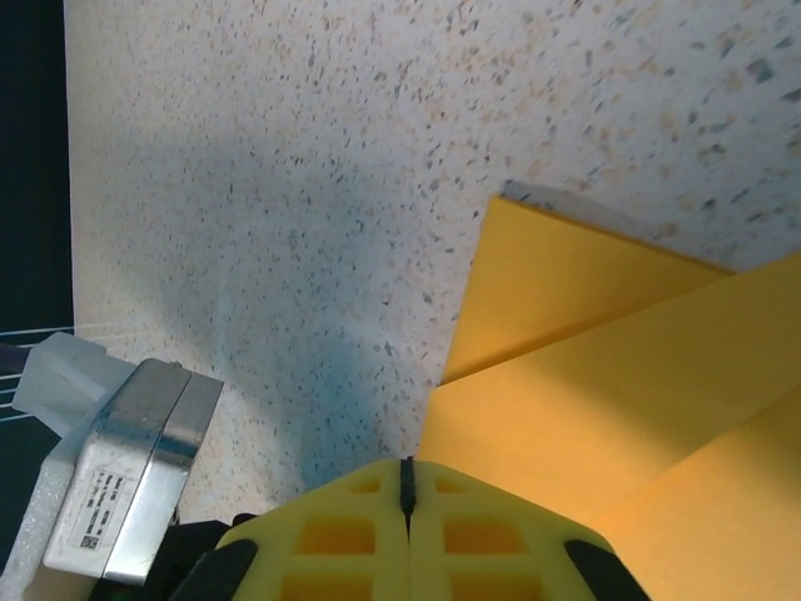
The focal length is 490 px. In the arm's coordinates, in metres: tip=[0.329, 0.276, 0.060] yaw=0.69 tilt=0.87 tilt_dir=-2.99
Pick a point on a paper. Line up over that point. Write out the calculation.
Paper: at (588, 363)
Going straight down, the gripper lands at: (544, 429)
Error right in the image ≈ 0.012 m
Error up in the image ≈ 0.019 m
Image right, in the arm's axes = (cos(yaw), sin(yaw)) = (cos(0.69), sin(0.69)) = (0.771, 0.637)
Image up, in the arm's axes = (-sin(yaw), cos(yaw)) = (-0.637, 0.771)
Move = error right × image right + error up × image up = 0.012 × (0.771, 0.637) + 0.019 × (-0.637, 0.771) = (-0.003, 0.022) m
Target = tip + move = (0.329, 0.276) + (-0.003, 0.022) = (0.326, 0.298) m
Length of the move = √((-0.003)² + 0.022²) = 0.022 m
Lined up already (within 0.02 m)? 0.022 ≥ 0.02, so no
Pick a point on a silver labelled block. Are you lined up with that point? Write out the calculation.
Silver labelled block: at (127, 470)
Going straight down, the gripper lands at: (544, 429)
Error right in the image ≈ -0.060 m
Error up in the image ≈ -0.004 m
Image right, in the arm's axes = (cos(yaw), sin(yaw)) = (cos(0.69), sin(0.69)) = (0.771, 0.637)
Image up, in the arm's axes = (-sin(yaw), cos(yaw)) = (-0.637, 0.771)
Move = error right × image right + error up × image up = -0.060 × (0.771, 0.637) + (-0.004) × (-0.637, 0.771) = (-0.044, -0.041) m
Target = tip + move = (0.329, 0.276) + (-0.044, -0.041) = (0.285, 0.235) m
Length of the move = √((-0.044)² + (-0.041)²) = 0.060 m
Lined up (within 0.02 m)? 0.060 ≥ 0.02, so no
